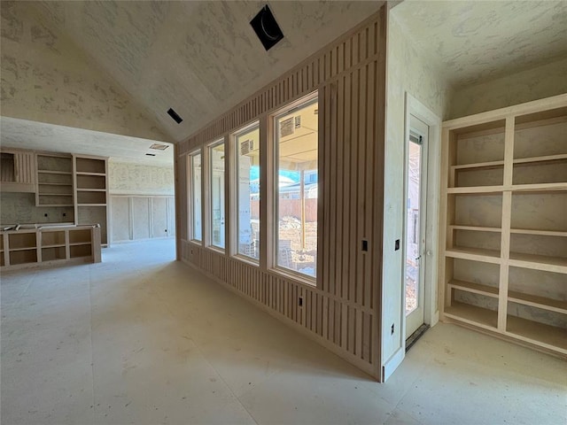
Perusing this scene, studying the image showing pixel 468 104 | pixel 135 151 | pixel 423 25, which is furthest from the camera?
pixel 135 151

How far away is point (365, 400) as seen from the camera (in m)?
1.69

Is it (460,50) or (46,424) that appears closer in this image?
(46,424)

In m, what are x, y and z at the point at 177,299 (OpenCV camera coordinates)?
(-1.56, 1.29, 3.46)

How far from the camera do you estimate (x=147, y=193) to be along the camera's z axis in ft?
29.1

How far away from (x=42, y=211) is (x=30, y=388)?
6987 millimetres

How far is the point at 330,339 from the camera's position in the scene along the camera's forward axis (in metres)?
2.24

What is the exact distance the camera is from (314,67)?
7.50 ft

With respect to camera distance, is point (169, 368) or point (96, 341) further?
point (96, 341)

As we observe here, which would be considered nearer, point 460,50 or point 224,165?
point 460,50

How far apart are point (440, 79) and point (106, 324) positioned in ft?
15.5

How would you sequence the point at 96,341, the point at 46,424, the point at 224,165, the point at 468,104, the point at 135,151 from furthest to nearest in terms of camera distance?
the point at 135,151 > the point at 224,165 > the point at 468,104 > the point at 96,341 > the point at 46,424

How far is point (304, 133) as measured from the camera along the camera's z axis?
9.00 ft

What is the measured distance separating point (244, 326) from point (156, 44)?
3.95 m

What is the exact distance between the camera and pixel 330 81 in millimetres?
2139

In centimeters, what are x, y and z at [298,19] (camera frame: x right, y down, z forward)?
(13, -171, 208)

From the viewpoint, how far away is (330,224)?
2223 mm

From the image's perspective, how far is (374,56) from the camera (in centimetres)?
181

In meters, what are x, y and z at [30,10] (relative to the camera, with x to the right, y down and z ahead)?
(-4.25, -3.40, 3.95)

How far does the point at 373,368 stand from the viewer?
191 cm

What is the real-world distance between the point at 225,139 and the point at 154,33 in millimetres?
1590

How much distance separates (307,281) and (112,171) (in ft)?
28.4

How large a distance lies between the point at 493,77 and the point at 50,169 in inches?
385
